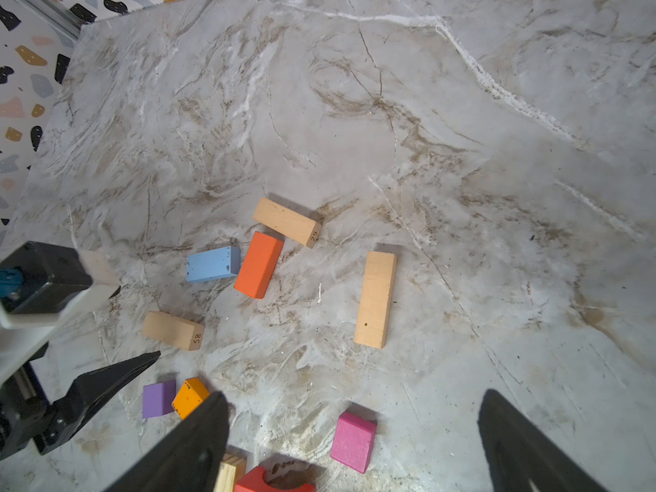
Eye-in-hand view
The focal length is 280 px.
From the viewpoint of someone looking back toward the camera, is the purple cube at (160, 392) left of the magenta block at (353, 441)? no
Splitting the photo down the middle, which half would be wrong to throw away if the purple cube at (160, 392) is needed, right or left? left
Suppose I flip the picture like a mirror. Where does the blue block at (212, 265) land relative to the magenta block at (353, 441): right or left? right
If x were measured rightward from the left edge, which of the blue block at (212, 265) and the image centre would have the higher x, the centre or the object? the centre
